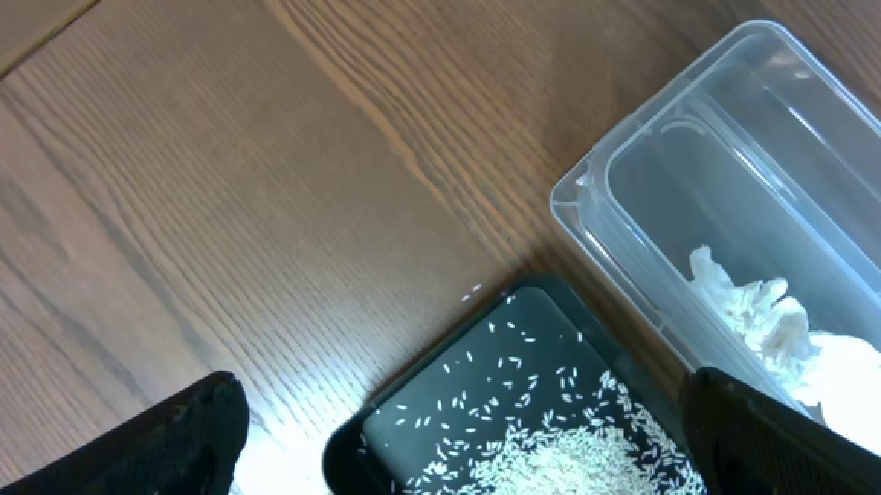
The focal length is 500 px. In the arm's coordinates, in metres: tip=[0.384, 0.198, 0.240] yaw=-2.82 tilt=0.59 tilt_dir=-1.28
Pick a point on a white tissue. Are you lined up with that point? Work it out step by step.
White tissue: at (825, 365)
Spot straight below the gripper: (450, 316)
Error right in the image: about 0.228 m
Error up in the image: about -0.025 m
Image right, in the arm's axes = (cos(yaw), sin(yaw)) = (cos(-2.82), sin(-2.82)) = (-0.949, -0.316)
Image up, in the arm's axes = (-sin(yaw), cos(yaw)) = (0.316, -0.949)
Move = error right * image right + error up * image up = 0.228 * (-0.949, -0.316) + (-0.025) * (0.316, -0.949) = (-0.224, -0.048) m
Target = tip + move = (0.384, 0.198) + (-0.224, -0.048) = (0.160, 0.150) m
Length of the move = sqrt((-0.224)^2 + (-0.048)^2) = 0.229 m
Lined up (within 0.02 m)? 0.229 >= 0.02, so no
